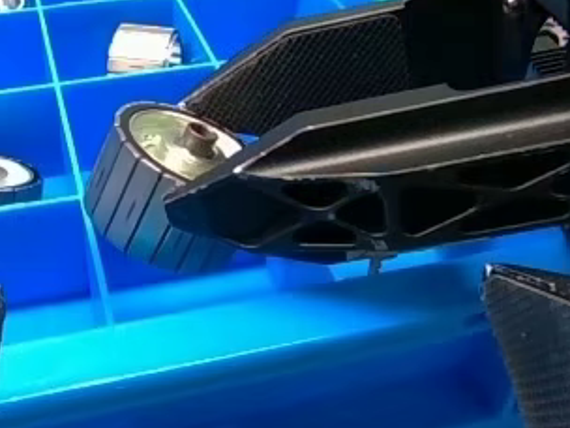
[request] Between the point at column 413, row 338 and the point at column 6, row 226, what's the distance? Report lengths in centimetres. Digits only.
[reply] 10
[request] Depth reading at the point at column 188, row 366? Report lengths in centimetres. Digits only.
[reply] 12
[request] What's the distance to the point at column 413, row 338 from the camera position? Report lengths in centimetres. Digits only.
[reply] 14
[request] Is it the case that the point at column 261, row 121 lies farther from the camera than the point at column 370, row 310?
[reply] Yes.
